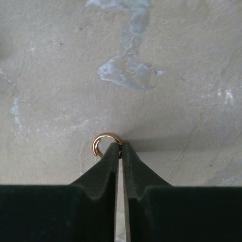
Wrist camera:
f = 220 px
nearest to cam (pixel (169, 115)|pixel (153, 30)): Pixel (153, 30)
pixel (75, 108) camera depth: 14.4 cm
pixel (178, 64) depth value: 12.4 cm
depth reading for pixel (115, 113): 14.2 cm
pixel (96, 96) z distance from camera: 13.8 cm
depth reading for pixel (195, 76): 12.6 cm
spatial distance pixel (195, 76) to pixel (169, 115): 2.8 cm
